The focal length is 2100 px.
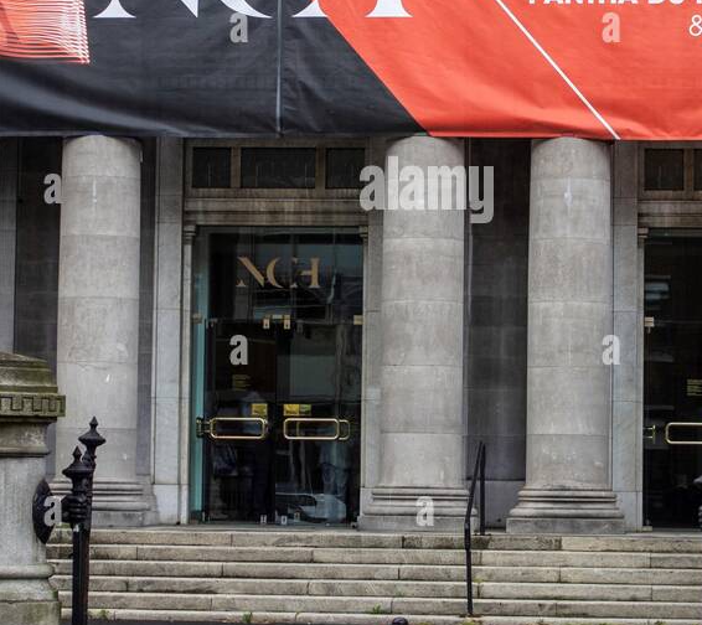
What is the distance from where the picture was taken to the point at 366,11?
28.2 metres

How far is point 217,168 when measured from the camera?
31635 millimetres

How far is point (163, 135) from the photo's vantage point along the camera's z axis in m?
28.8

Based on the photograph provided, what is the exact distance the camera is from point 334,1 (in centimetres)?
2827

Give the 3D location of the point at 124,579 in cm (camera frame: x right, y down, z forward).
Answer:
(-275, 325, 2582)

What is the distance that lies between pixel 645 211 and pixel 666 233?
51 centimetres

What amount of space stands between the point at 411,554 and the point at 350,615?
2.28 m

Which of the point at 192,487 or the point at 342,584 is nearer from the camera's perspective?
the point at 342,584

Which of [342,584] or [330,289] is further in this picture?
[330,289]

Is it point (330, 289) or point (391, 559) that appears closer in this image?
point (391, 559)

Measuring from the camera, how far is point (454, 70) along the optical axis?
28.2 m

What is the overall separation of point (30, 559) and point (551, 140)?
14.4m

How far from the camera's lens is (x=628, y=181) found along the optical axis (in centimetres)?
3042

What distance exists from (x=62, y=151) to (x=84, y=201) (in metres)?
2.12

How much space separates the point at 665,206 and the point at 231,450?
733 cm

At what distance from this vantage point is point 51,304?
31.6 metres

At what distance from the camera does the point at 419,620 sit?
24.4 meters

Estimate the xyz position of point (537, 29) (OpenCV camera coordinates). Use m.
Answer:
(2.51, -3.81, 28.06)

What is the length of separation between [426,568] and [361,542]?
1167 millimetres

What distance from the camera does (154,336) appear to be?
31.1 m

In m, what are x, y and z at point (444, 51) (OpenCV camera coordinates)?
(1.26, -3.52, 28.18)
